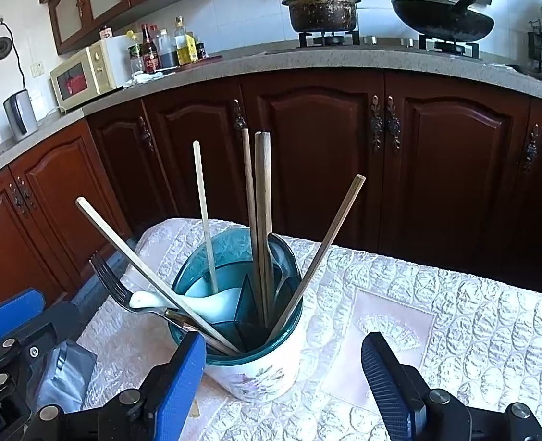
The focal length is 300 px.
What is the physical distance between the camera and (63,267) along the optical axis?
3.496 ft

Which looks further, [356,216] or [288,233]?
[288,233]

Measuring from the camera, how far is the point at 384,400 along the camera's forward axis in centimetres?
8.1

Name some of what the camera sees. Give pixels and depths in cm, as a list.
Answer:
- quilted table cloth (469,354): 25.2 cm
- fork (108,277): 20.1 cm
- white ceramic spoon (200,303): 25.6 cm

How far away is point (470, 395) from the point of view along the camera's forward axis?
0.22 meters

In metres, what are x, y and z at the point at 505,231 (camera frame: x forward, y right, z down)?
(0.693, 0.706, 0.003)

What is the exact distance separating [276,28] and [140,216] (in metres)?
1.07

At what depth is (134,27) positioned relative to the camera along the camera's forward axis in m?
1.31

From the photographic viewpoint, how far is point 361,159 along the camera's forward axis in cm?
79.5

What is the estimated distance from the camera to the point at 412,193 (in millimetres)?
782

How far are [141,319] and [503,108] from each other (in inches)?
34.89

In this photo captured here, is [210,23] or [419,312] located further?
[210,23]

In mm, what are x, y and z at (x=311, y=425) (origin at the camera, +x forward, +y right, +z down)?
(236, 39, 197)

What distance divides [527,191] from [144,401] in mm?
935

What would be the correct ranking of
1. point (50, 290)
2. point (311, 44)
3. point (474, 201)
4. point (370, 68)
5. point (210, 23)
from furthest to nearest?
point (210, 23) > point (50, 290) > point (311, 44) > point (474, 201) > point (370, 68)

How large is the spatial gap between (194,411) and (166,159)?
0.96 metres

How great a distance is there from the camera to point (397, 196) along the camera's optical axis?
0.81 m

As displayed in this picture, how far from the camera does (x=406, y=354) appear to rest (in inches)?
11.02
